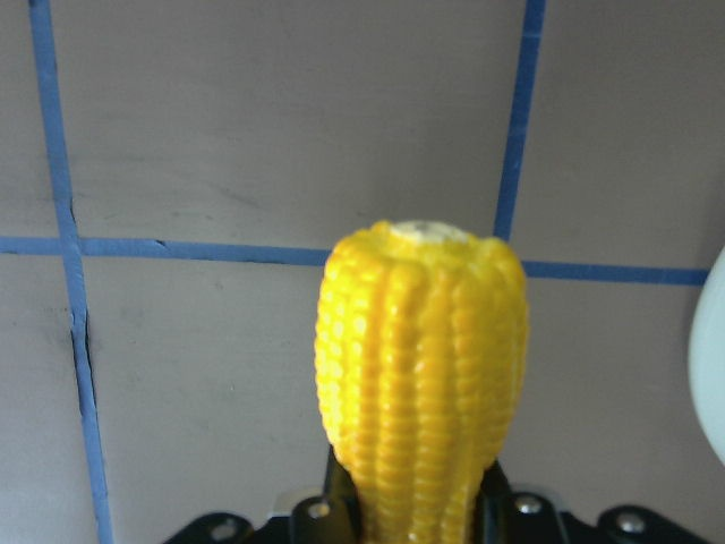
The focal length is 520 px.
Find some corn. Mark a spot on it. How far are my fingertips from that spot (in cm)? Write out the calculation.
Where the fingertips would meet: at (406, 462), depth: about 16.0 cm
Corn: at (424, 311), depth: about 10.7 cm
Forward = object depth - fingertip depth = 10.7 - 16.0 = -5.3 cm
Right of the fingertips: about 0.0 cm
Down from the fingertips: about -5.0 cm
Distance = sqrt(forward^2 + right^2 + down^2) = sqrt((-5.3)^2 + 0.0^2 + (-5.0)^2) = 7.3 cm
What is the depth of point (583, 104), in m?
0.270
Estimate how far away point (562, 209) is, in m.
0.287
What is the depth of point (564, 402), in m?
0.326
